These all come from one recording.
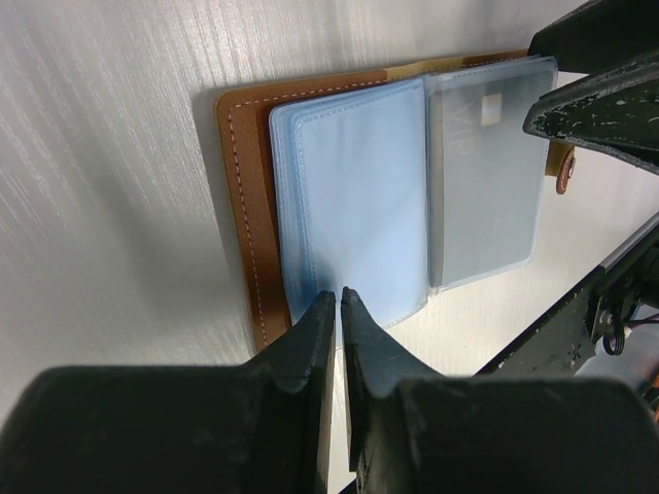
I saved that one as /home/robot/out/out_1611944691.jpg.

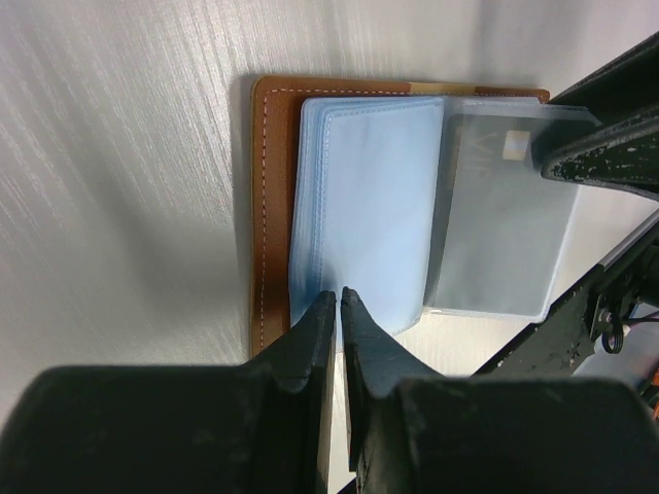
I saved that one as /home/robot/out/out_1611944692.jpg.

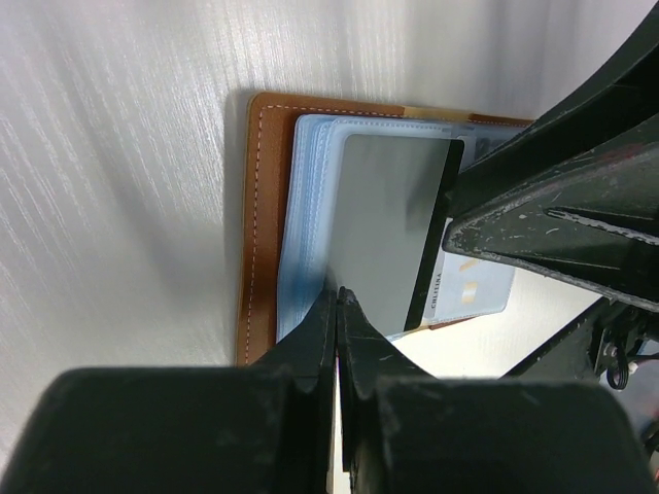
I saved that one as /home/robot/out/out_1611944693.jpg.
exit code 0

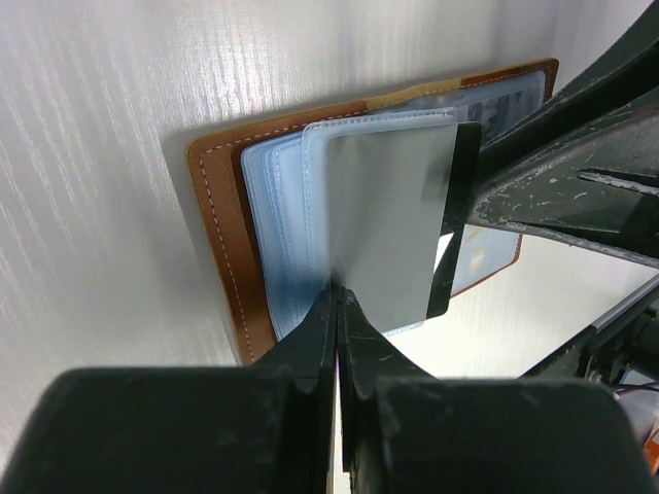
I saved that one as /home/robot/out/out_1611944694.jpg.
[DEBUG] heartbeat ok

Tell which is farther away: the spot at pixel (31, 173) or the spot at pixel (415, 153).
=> Looks like the spot at pixel (415, 153).
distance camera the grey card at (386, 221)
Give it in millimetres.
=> 147mm or so.
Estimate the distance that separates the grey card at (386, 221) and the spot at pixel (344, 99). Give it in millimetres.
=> Approximately 45mm.
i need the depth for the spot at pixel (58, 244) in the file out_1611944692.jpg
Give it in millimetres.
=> Maybe 95mm.
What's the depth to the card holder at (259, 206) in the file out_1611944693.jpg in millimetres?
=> It's roughly 124mm from the lens.
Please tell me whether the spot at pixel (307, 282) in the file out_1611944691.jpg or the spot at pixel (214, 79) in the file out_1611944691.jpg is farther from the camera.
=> the spot at pixel (307, 282) in the file out_1611944691.jpg
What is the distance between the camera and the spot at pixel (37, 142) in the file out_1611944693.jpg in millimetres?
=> 92mm.
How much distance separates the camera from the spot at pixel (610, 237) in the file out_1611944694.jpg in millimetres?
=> Looks like 136mm.
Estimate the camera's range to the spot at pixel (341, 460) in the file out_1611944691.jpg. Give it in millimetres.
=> It's roughly 209mm from the lens.
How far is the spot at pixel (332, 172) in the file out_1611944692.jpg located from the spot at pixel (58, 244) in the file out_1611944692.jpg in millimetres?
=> Around 76mm, point to point.
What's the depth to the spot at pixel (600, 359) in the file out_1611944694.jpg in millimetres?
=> The spot at pixel (600, 359) in the file out_1611944694.jpg sits about 367mm away.
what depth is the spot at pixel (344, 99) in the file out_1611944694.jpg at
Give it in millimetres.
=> 132mm or so.
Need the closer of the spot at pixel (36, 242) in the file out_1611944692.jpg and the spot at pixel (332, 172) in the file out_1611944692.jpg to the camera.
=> That would be the spot at pixel (36, 242) in the file out_1611944692.jpg.
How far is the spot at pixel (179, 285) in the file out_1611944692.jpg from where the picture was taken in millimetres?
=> Close to 118mm.
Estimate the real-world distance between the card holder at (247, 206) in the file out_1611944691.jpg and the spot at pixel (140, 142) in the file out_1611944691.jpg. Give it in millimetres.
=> About 32mm apart.
